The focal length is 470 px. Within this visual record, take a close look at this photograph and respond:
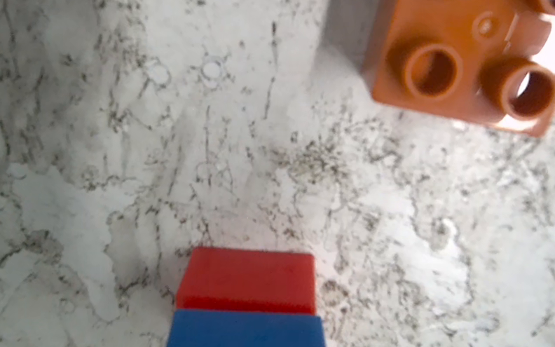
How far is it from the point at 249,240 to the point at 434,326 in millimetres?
51

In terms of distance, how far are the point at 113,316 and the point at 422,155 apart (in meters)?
0.089

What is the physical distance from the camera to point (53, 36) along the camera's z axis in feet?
0.324

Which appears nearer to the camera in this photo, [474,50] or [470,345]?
[474,50]

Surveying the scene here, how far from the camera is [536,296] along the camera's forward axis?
12.1 cm

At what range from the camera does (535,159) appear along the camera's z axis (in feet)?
0.354

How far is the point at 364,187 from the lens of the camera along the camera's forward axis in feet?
0.364

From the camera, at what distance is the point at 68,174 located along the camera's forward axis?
0.112 metres

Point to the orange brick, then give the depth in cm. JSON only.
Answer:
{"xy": [486, 19], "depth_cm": 7.8}

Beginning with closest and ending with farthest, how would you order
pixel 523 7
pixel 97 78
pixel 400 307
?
1. pixel 523 7
2. pixel 97 78
3. pixel 400 307

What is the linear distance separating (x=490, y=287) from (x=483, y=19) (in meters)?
0.067

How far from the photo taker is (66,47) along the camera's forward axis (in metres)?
0.100

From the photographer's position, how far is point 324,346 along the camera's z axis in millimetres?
94

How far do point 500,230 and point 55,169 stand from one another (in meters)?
0.106

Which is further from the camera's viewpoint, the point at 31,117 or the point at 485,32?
the point at 31,117

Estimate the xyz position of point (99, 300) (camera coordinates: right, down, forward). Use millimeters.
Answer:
(-49, 32, 126)

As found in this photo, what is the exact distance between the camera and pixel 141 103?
10.4cm

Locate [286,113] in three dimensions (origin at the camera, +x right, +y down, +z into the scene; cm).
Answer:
(0.2, -1.3, 10.4)

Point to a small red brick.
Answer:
(247, 280)
